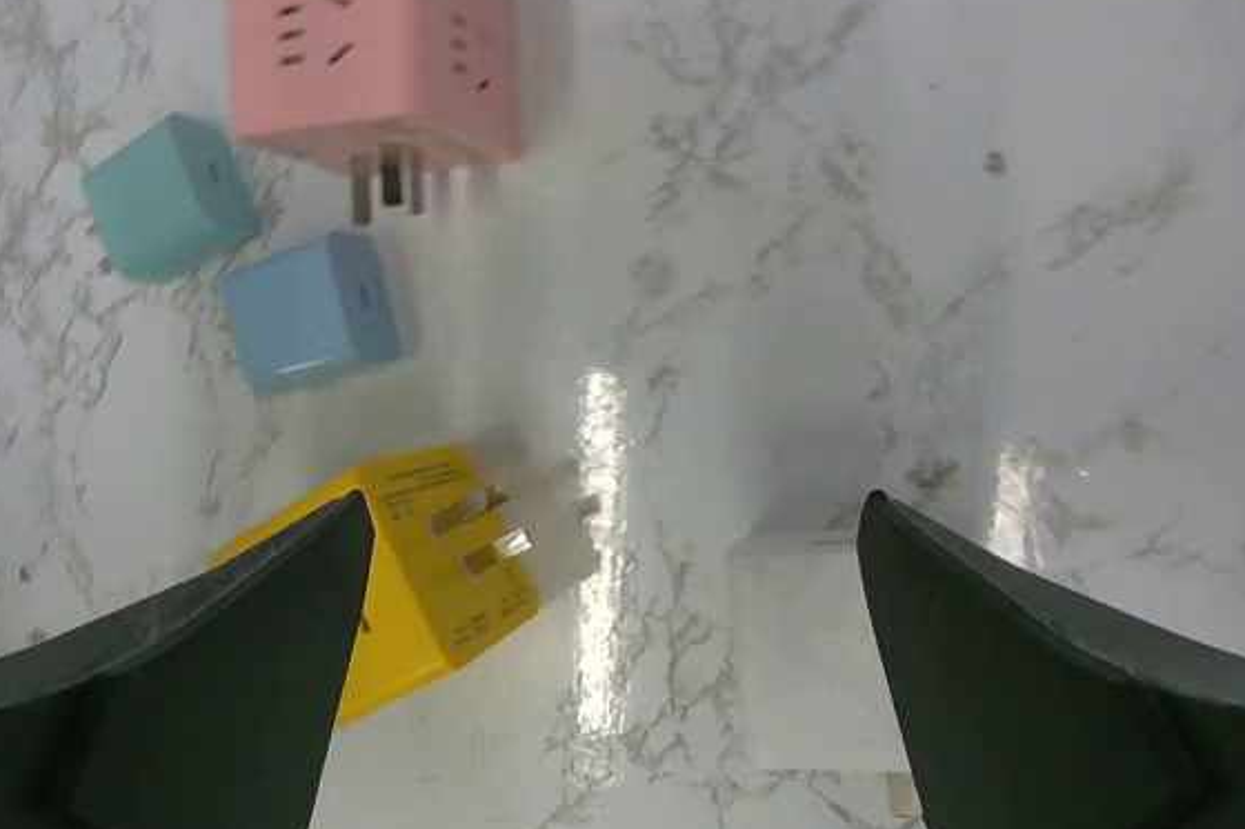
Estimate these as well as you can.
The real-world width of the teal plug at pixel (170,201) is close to 4.7cm.
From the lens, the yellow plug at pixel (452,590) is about 23.2cm away.
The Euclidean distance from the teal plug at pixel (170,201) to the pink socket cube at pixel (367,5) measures 10.7cm.
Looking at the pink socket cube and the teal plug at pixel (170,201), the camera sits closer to the pink socket cube.
